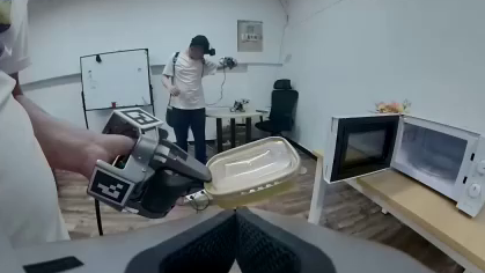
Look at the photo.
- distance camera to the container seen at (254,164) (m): 0.32
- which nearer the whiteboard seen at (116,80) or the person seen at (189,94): person
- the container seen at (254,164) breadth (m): 0.17
